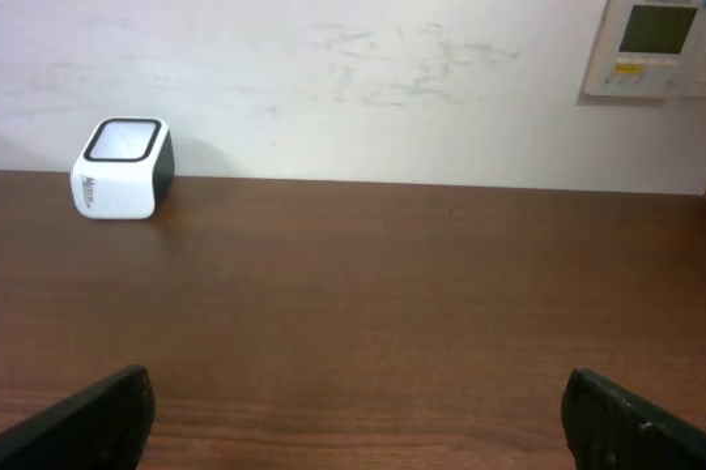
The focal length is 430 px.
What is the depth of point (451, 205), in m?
0.57
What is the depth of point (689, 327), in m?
0.38
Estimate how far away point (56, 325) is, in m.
0.34
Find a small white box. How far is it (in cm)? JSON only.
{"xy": [122, 171], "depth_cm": 47.3}
